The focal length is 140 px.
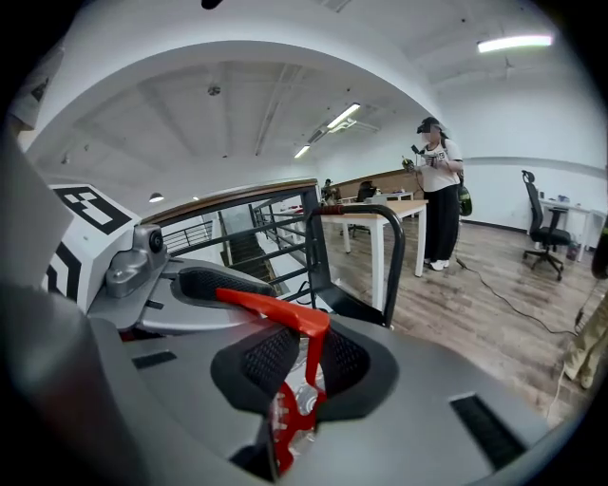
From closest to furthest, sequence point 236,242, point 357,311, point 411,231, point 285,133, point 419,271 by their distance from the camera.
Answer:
1. point 357,311
2. point 419,271
3. point 411,231
4. point 285,133
5. point 236,242

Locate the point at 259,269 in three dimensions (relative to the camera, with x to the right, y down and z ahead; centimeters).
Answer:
(-179.5, 97.4, 534.4)

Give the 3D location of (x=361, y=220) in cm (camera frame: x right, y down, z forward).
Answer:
(33.9, -14.4, 83.9)

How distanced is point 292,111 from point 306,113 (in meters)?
0.444

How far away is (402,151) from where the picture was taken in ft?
10.341

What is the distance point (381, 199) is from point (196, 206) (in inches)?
48.07

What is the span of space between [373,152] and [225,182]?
600.6 cm

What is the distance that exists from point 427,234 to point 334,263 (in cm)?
123.3

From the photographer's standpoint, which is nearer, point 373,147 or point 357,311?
point 357,311

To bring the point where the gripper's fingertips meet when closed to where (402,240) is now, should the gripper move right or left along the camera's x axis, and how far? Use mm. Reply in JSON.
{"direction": "right", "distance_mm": 239}

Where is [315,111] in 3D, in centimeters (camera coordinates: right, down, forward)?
(27.6, -379.3, 321.4)

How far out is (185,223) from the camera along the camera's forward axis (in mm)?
5314

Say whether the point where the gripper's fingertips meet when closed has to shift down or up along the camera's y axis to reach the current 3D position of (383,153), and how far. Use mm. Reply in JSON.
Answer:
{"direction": "up", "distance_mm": 2881}

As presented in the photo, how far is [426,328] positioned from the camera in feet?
2.307

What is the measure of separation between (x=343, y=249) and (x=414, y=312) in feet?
5.427

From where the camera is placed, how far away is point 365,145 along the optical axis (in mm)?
4117

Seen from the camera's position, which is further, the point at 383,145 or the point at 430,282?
the point at 383,145

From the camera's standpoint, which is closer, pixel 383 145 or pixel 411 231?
pixel 411 231

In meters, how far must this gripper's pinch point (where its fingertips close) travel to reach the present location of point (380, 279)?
0.915

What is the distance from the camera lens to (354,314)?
478mm

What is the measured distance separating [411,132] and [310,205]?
4.232 meters

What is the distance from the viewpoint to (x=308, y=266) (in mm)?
779

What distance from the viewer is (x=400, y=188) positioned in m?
3.689

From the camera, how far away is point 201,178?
5045 mm

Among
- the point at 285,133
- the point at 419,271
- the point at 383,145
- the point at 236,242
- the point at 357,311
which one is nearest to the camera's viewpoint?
the point at 357,311

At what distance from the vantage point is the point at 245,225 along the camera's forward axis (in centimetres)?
695.9

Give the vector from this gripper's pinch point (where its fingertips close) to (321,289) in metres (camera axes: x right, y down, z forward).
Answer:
(0.083, 0.174, 0.576)
